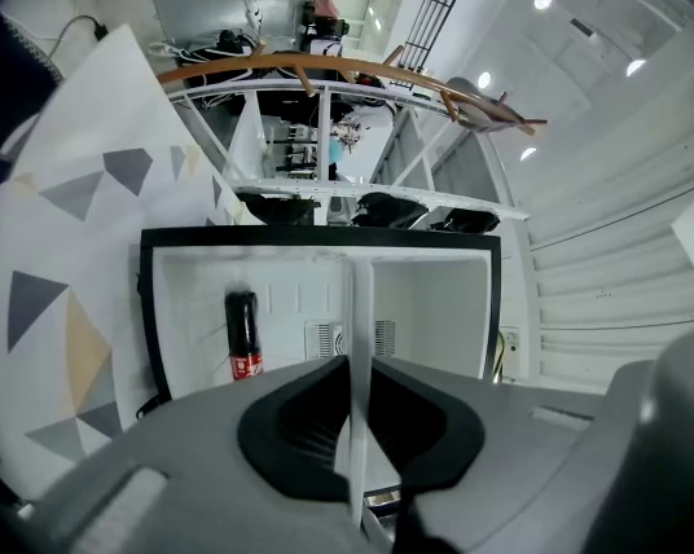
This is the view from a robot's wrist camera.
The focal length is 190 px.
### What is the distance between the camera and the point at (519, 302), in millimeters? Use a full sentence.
Along the camera's viewing axis, the point at (519, 302) is 1427 millimeters out.

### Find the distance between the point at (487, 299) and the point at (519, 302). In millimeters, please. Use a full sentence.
The Euclidean distance from the point at (487, 299) to the point at (519, 302) measures 1834 millimeters.

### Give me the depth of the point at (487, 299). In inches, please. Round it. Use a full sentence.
Measured from the camera, the point at (487, 299) is 9 inches away.

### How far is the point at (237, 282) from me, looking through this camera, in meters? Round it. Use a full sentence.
The distance between the lens and the point at (237, 282) is 0.36 meters.

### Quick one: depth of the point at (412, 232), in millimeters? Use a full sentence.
The point at (412, 232) appears at a camera distance of 211 millimeters.

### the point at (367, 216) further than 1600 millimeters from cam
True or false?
False

